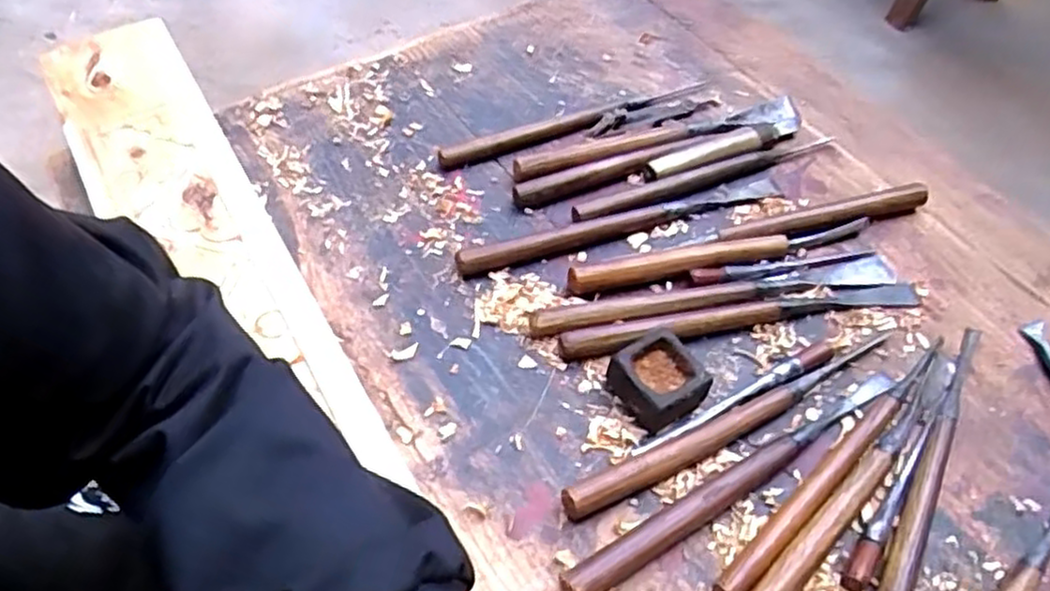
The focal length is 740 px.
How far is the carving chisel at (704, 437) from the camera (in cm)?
44.5
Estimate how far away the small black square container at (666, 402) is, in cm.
45.4
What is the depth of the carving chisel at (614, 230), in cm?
54.3
